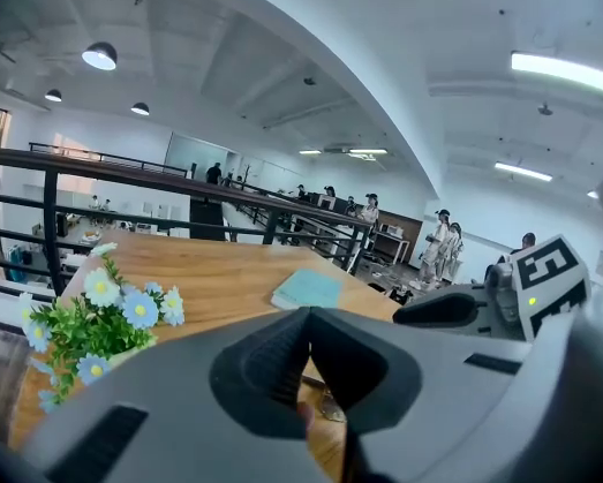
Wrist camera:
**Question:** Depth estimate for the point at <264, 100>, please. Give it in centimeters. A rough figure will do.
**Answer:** The depth is 375 centimeters.

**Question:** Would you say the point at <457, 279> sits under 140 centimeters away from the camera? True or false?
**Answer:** false

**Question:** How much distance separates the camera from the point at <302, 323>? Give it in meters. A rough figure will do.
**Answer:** Roughly 0.10 meters from the viewpoint.

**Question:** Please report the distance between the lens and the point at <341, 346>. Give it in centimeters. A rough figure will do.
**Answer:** The point at <341, 346> sits about 8 centimeters away.

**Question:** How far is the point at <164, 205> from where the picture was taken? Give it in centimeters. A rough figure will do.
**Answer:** 385 centimeters, roughly.

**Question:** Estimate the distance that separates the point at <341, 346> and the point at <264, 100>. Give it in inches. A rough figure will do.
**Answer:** The distance is about 212 inches.

